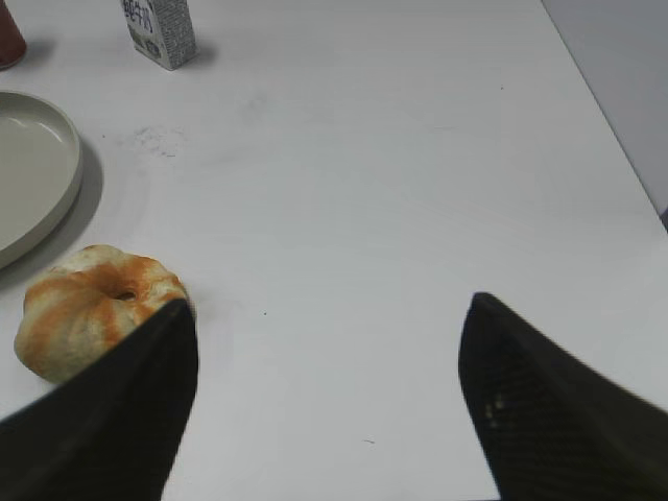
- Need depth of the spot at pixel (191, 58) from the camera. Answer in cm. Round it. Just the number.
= 58
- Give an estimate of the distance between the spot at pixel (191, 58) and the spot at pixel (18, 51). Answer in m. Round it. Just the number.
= 0.19
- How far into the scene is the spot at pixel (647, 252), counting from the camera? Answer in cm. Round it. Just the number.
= 39
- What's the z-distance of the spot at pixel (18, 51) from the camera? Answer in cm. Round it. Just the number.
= 58
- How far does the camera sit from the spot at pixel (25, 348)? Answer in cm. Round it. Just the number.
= 32
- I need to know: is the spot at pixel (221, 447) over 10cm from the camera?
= Yes
